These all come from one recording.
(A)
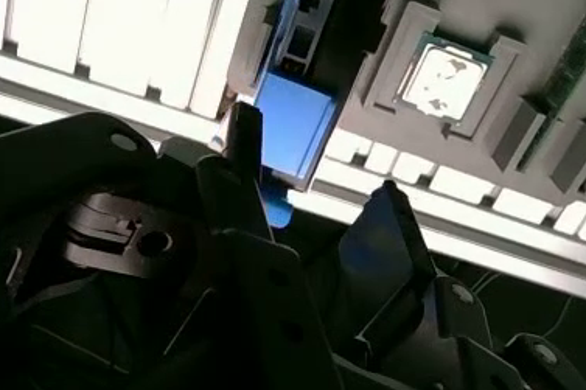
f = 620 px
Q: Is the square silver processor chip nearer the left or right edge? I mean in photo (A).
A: right
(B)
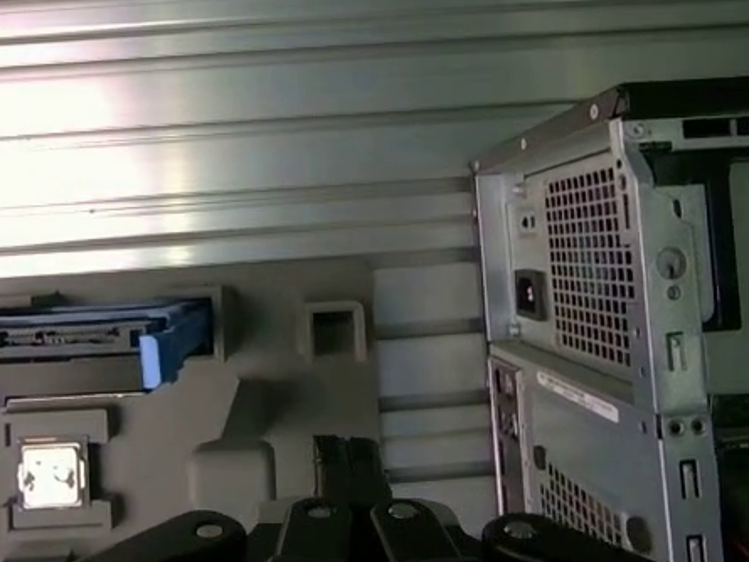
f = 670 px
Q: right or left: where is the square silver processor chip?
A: left
